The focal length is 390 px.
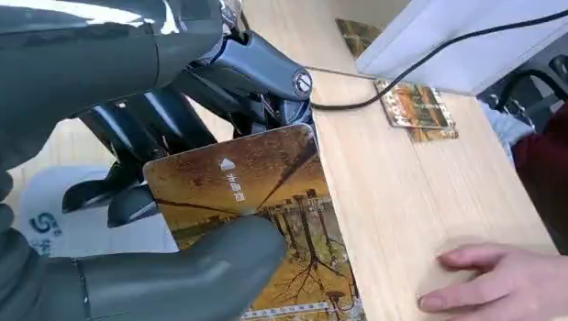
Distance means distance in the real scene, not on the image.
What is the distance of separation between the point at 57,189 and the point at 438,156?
1.093 ft

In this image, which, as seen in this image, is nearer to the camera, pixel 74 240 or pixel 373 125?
pixel 74 240

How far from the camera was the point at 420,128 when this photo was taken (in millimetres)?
398

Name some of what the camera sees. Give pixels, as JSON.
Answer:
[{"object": "card", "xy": [292, 245]}]

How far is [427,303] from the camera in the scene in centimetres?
28.2

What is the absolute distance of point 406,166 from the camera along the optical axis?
1.185ft

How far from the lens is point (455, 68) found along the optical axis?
0.416 meters

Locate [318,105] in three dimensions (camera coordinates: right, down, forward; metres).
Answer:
(0.029, -0.046, 0.335)

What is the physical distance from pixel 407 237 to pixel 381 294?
6.4 centimetres

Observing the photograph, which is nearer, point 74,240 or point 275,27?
point 74,240

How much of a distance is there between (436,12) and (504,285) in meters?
0.226

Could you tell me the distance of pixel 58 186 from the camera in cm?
19.1

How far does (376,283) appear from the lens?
0.903ft

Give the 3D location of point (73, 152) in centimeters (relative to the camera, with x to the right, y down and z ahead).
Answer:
(-11.3, -0.4, 20.9)

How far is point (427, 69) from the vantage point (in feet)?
1.334

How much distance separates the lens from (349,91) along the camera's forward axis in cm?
37.5

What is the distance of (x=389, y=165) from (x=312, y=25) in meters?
0.165
